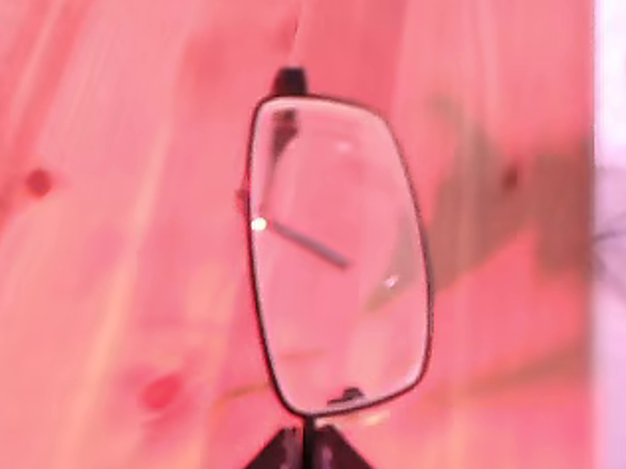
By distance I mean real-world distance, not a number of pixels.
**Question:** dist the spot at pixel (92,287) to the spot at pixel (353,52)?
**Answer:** about 6.2 inches

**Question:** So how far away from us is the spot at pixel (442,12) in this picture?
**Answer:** about 16.3 inches

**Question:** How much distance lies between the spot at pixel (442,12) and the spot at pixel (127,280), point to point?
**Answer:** about 7.6 inches

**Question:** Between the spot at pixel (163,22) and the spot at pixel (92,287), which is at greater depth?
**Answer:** the spot at pixel (163,22)

